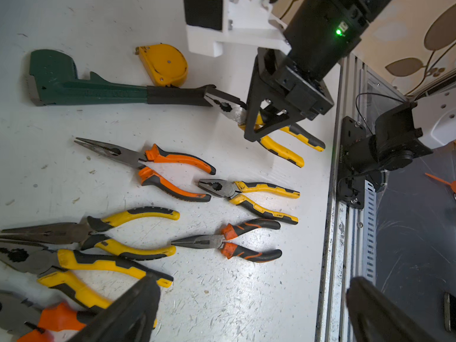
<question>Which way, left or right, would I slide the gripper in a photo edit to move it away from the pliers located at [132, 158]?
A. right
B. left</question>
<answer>A.</answer>
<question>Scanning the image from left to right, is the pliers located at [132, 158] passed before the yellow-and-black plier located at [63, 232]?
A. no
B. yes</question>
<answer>A.</answer>
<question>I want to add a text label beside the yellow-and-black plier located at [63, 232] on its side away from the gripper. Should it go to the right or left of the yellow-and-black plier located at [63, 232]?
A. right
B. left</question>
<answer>B.</answer>
